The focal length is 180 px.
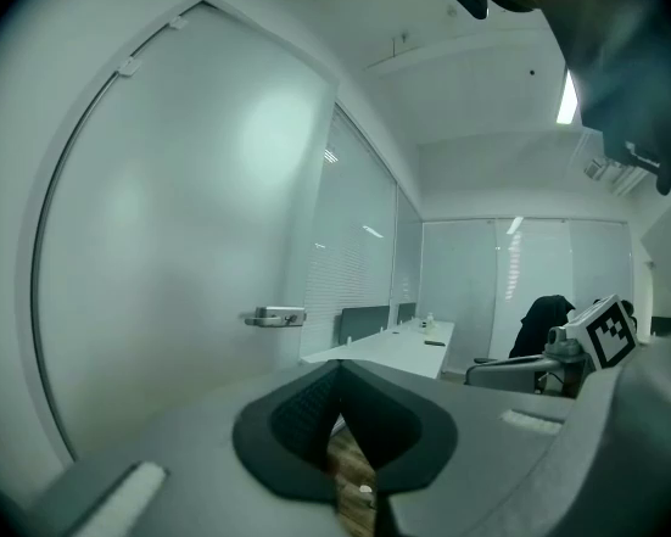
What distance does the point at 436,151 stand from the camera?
2560 millimetres

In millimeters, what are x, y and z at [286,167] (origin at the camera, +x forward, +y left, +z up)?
(771, 227, 470)

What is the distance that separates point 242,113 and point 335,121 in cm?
72.9

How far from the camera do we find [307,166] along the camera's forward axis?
34.32 inches

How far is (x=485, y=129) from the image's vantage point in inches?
73.26

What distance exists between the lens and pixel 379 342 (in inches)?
48.95

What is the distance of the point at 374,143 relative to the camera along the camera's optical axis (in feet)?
4.523

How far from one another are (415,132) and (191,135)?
3.082 m

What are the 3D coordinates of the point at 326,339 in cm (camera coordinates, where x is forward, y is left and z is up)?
(105.1, 5.2, -42.5)

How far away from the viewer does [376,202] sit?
149.0 cm

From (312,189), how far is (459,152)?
2.948 m

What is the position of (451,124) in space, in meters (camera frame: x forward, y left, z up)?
(2.013, -1.704, 2.148)

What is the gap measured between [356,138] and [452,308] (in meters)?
2.460

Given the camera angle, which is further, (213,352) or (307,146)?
(307,146)

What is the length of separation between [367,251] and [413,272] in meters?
1.280

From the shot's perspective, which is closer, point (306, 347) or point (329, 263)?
point (306, 347)

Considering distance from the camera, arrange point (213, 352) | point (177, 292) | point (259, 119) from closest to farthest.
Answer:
point (177, 292) → point (213, 352) → point (259, 119)

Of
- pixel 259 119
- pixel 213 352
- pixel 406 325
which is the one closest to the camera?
pixel 213 352

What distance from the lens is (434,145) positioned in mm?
2578

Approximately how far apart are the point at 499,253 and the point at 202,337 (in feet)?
10.275

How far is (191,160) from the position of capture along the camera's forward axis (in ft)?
1.530

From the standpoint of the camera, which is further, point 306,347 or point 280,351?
point 306,347

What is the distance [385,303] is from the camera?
166.5cm
